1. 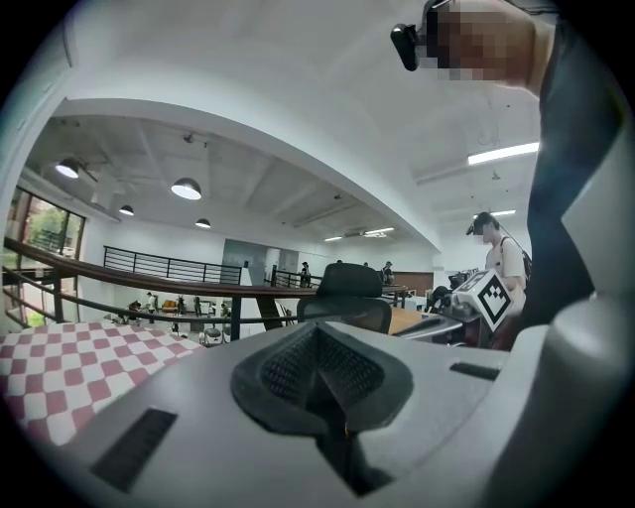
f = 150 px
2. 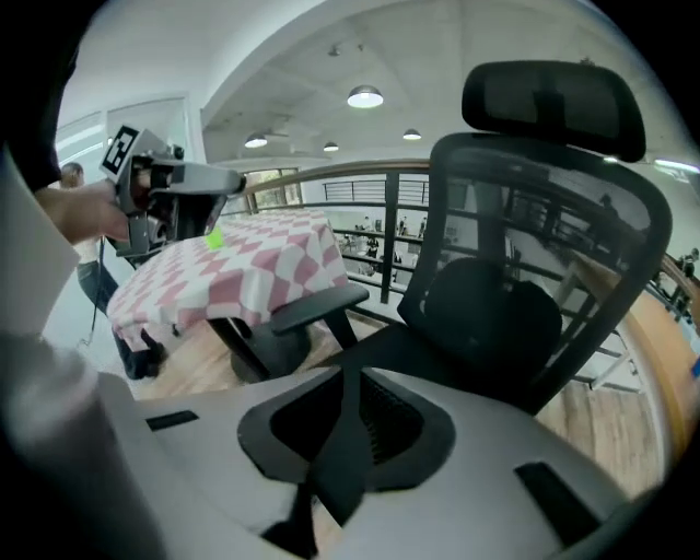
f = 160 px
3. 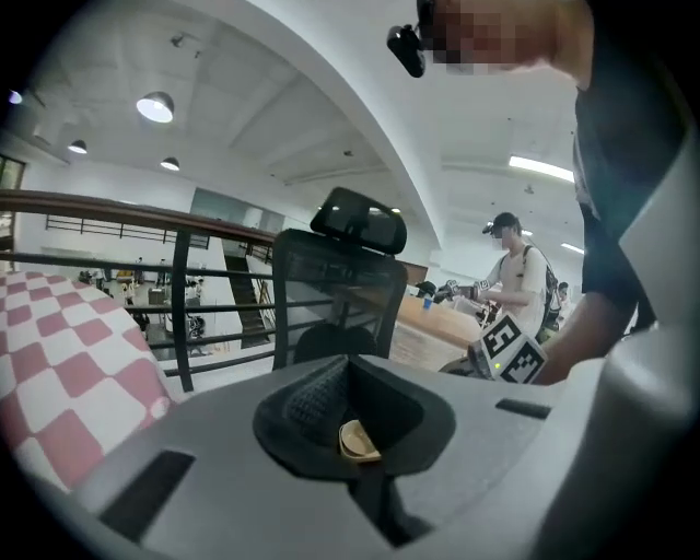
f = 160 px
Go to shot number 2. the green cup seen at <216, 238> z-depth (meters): 0.4
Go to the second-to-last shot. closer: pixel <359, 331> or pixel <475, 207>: pixel <475, 207>
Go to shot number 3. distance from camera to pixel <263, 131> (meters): 3.1
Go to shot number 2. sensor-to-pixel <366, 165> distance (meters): 0.7
